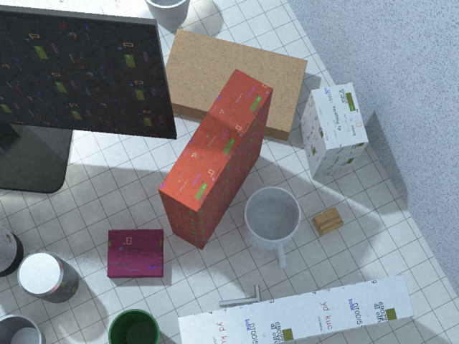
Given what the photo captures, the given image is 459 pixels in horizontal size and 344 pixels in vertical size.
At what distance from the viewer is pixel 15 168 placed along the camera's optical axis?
1124mm

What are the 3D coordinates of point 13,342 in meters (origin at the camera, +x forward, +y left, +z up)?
(1.055, 0.337, -0.266)

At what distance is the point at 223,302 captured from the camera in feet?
3.52

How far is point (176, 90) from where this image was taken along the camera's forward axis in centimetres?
112.6

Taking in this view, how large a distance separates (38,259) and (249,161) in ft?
1.14

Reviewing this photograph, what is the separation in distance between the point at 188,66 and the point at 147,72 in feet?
1.13

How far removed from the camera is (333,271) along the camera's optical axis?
1097 mm

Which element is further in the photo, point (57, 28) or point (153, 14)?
point (153, 14)

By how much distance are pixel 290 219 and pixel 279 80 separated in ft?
0.77

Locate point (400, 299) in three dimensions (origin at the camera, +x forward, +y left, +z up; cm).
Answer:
(88.3, -22.3, -16.6)

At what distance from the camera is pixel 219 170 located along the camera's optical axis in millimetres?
834

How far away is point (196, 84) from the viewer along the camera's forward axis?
1.13m

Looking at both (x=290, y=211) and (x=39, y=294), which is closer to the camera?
(x=39, y=294)

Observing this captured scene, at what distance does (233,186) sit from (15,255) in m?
0.36

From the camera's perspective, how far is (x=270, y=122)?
1.11m

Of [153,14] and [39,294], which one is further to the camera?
[153,14]

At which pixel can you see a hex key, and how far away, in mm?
[243,299], 1075 mm

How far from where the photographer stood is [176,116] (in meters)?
1.17

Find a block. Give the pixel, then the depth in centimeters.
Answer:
[327,221], 108.5 centimeters
